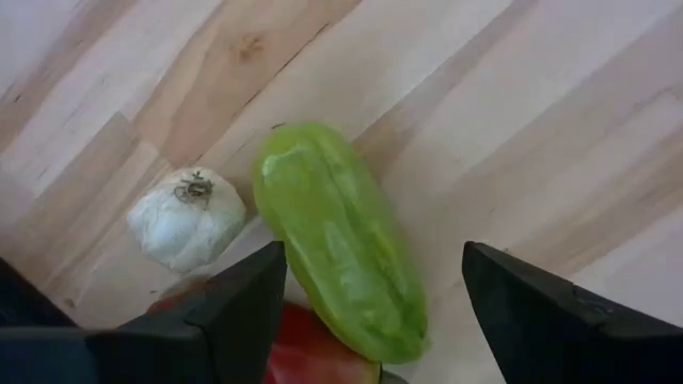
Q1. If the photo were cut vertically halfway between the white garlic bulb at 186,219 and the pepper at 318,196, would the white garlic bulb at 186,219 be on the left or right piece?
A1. Left.

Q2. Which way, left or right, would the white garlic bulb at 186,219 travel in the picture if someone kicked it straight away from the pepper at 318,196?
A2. Left.

